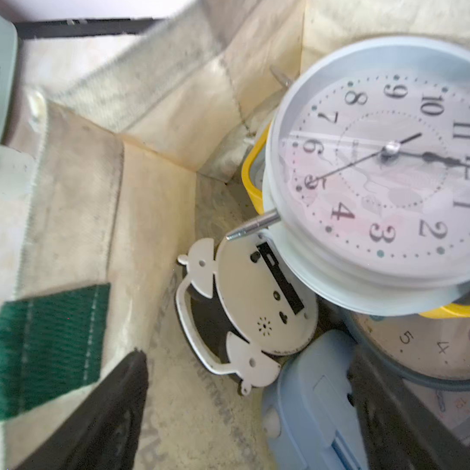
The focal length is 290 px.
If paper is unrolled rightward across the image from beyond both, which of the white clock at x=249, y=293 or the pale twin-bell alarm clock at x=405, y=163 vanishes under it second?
The pale twin-bell alarm clock
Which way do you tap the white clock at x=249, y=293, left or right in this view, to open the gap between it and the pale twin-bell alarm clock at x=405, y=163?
Left
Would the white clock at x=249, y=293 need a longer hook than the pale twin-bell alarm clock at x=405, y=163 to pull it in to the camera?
Yes
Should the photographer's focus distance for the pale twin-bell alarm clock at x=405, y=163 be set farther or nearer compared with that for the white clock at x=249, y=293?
Nearer
